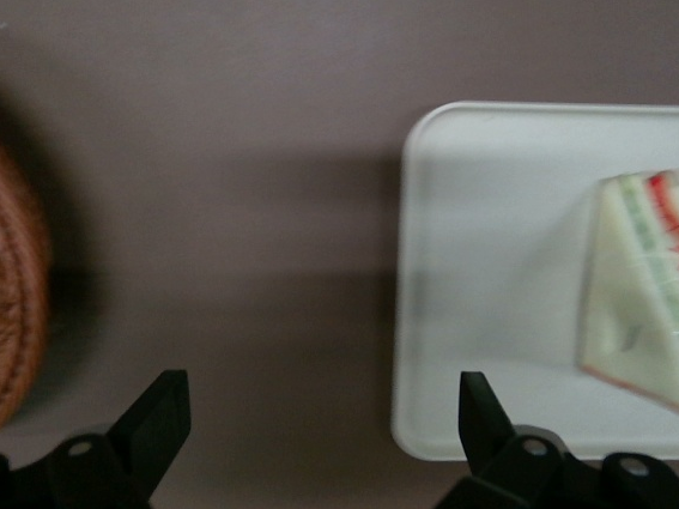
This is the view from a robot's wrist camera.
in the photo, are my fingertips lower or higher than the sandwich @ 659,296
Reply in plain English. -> In the photo, the fingertips appear lower than the sandwich @ 659,296.
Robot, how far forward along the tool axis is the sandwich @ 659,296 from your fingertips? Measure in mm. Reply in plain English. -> Projected onto the approach axis, the distance from the fingertips to the sandwich @ 659,296 comes to 99mm.
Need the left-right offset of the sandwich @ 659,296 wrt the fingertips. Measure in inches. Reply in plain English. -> Seen from the wrist camera, the sandwich @ 659,296 is offset from the fingertips by 7.1in to the right.
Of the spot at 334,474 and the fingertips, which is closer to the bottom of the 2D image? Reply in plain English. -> The spot at 334,474 is closer to the bottom edge than the fingertips.
